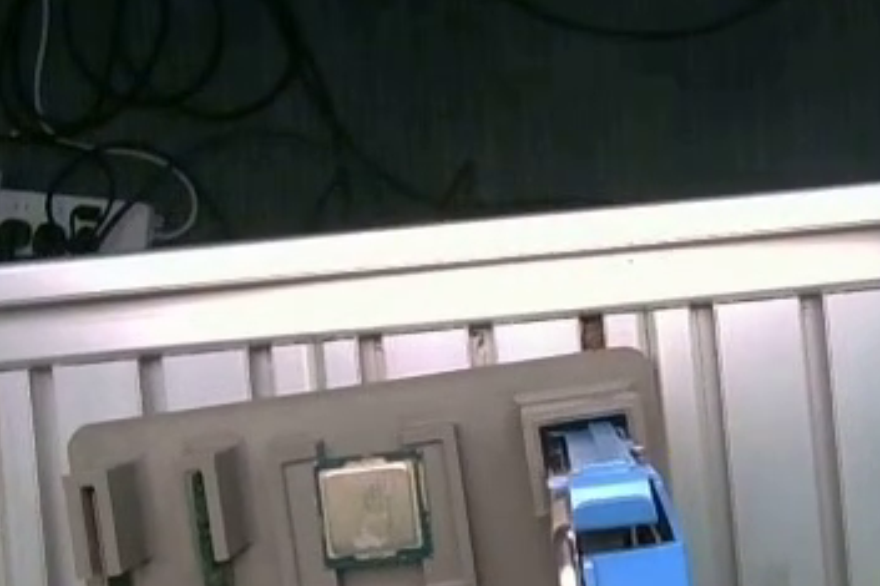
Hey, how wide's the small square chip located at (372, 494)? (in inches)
1.4in

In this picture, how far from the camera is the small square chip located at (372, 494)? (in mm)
333mm

